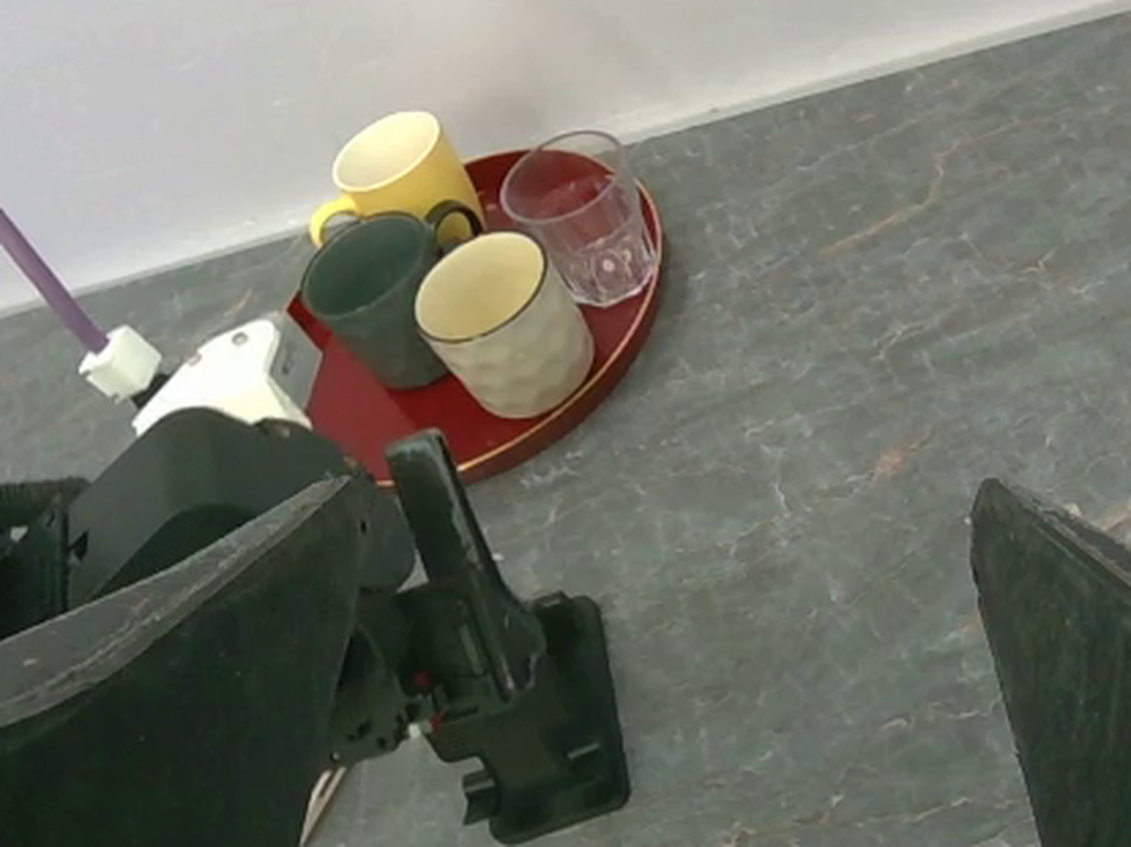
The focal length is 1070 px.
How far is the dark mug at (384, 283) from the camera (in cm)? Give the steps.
Actual size ~ 9.9 cm
Edges: (363, 362), (403, 214)
Size in the image = sqrt((403 - 363)**2 + (362 - 214)**2) = 153 px
Distance = focal length * actual size / size in the image = 1070 * 9.9 / 153 = 69.2 cm
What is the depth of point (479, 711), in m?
0.37
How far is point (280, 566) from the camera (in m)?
0.12
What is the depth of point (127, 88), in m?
0.83
